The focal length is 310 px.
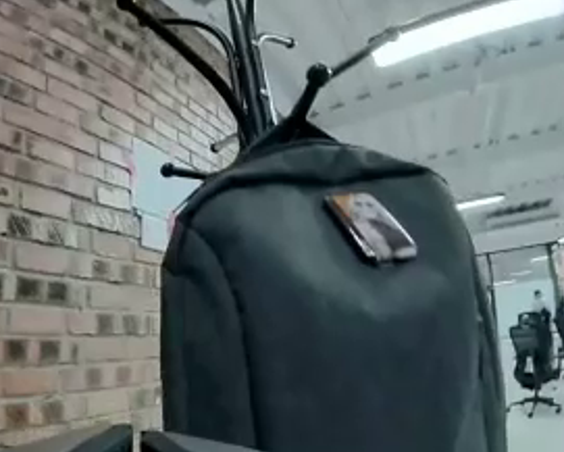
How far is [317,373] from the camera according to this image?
0.579 ft

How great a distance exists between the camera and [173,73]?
1.068 m

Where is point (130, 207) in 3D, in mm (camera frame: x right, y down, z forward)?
(-368, -56, 721)

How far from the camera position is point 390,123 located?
9.995 feet

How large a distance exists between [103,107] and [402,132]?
9.876ft

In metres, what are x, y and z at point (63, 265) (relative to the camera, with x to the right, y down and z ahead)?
(-0.423, 0.071, 0.511)

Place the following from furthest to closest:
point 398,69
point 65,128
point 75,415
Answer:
point 398,69 → point 65,128 → point 75,415

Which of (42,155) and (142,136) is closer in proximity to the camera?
(42,155)

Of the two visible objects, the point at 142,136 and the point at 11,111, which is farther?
the point at 142,136

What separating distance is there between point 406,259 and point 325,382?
0.114 m

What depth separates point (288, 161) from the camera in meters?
0.276

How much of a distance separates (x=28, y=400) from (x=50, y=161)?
1.641ft

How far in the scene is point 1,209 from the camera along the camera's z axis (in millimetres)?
413

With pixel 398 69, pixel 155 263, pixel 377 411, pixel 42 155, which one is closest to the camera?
pixel 377 411

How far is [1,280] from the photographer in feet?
1.260

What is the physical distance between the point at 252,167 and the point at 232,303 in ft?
0.391

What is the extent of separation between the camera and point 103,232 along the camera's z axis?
2.055ft

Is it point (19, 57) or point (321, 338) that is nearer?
point (321, 338)

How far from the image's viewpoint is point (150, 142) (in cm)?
85.6

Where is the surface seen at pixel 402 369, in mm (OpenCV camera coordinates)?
(79, 84, 193)

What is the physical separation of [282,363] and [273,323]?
0.077 feet

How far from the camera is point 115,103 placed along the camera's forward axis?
0.761m

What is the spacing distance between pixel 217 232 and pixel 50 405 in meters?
0.527
